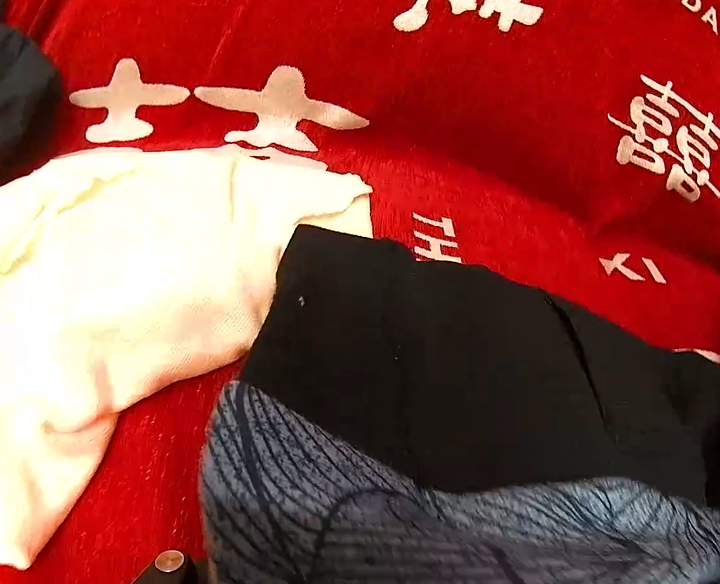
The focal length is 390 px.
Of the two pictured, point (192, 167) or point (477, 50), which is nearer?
point (192, 167)

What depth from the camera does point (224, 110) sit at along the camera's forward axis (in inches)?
14.59

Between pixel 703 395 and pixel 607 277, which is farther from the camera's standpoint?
pixel 607 277

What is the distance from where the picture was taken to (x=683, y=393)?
18.8cm

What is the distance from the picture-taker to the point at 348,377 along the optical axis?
0.428ft

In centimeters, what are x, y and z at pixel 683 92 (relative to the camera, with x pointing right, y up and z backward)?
(39.1, 28.5, -32.7)

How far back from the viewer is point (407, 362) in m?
0.14

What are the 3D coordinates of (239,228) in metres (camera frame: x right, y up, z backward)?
(-0.068, 0.037, -0.213)

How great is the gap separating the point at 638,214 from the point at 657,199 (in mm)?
34

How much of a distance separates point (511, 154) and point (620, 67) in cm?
19.4

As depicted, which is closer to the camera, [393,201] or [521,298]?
[521,298]

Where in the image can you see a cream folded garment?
(85, 282)

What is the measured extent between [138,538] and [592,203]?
514mm

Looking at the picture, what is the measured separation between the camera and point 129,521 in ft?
0.36

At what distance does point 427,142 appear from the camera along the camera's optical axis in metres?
0.39

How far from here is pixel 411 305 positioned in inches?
6.47

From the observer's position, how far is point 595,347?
186 millimetres

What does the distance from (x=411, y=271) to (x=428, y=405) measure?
0.07 m
